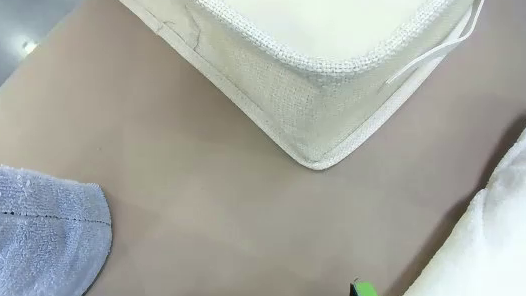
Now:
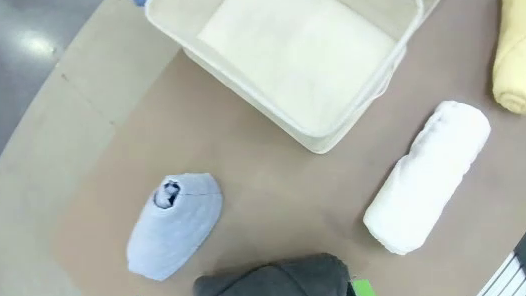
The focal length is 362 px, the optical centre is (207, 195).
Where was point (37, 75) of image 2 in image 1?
[3, 68]
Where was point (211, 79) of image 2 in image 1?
[136, 24]
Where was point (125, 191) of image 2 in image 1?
out of view
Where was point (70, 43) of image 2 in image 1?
[43, 38]
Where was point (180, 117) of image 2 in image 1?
[75, 83]
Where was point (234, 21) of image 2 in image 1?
out of view
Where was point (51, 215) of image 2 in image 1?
out of view
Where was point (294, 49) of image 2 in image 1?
out of view
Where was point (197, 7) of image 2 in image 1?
out of view
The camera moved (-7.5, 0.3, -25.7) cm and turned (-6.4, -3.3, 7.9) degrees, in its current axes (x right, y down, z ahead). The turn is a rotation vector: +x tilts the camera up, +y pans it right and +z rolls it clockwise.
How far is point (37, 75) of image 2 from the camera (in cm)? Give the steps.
Same point in image 1: (3, 68)
Lens distortion: too large to triangulate
Depth ≈ 176.8 cm
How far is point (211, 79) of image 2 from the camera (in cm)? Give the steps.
Same point in image 1: (136, 24)
Lens distortion: too large to triangulate
Depth ≈ 53.5 cm
